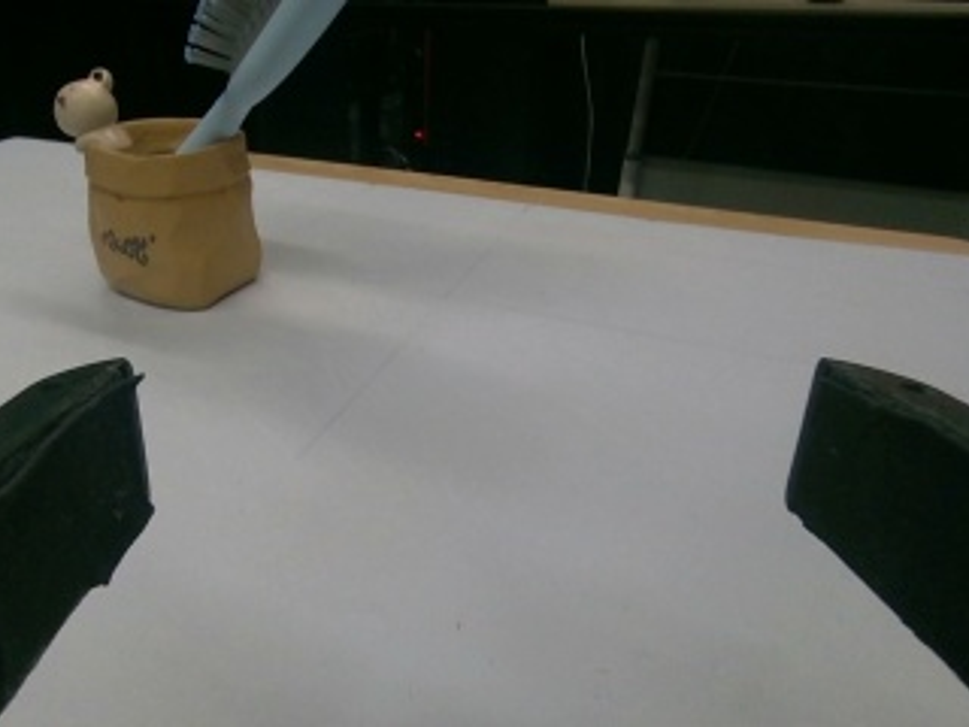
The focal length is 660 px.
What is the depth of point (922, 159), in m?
1.439
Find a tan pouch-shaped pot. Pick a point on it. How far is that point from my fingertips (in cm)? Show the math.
Where the fingertips would meet: at (457, 385), depth ~ 11.0 cm
Tan pouch-shaped pot: at (174, 222), depth ~ 29.8 cm
Forward = object depth - fingertip depth = 29.8 - 11.0 = 18.8 cm
Right of the fingertips ~ -11.4 cm
Down from the fingertips ~ -6.8 cm
Total distance = sqrt(forward**2 + right**2 + down**2) = sqrt(18.8**2 + (-11.4)**2 + (-6.8)**2) = 23.0 cm
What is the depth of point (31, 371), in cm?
28.2
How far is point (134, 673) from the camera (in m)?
0.163
